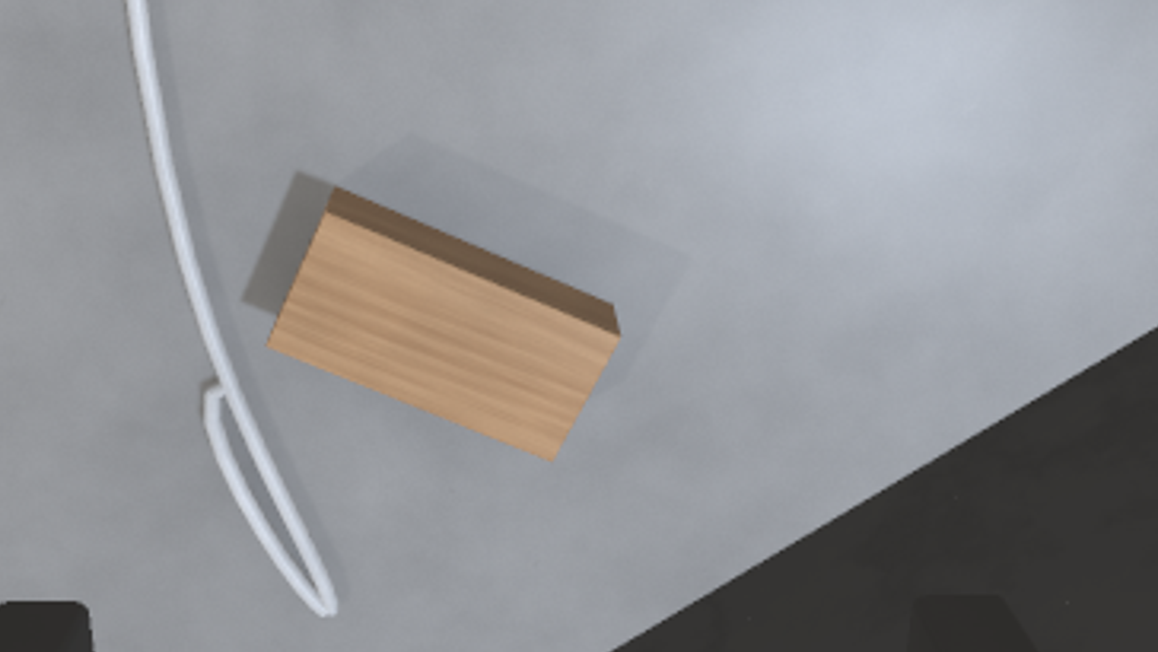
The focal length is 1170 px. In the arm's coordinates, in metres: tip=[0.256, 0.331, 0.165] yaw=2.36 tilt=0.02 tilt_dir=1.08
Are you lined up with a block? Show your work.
Block: at (443, 326)
Where the gripper would land: (488, 130)
Offset right in the picture ≈ -0.013 m
Offset up in the picture ≈ -0.049 m
Picture right, in the arm's axes = (cos(yaw), sin(yaw)) = (cos(2.36), sin(2.36)) = (-0.710, 0.704)
Picture up, in the arm's axes = (-sin(yaw), cos(yaw)) = (-0.704, -0.710)
Move = offset right * picture right + offset up * picture up = -0.013 * (-0.710, 0.704) + (-0.049) * (-0.704, -0.710) = (0.044, 0.026) m
Goal = tip + move = (0.256, 0.331) + (0.044, 0.026) = (0.300, 0.357) m
Length of the move = sqrt(0.044^2 + 0.026^2) = 0.051 m
Lined up (within 0.02 m)? 0.051 >= 0.02, so no
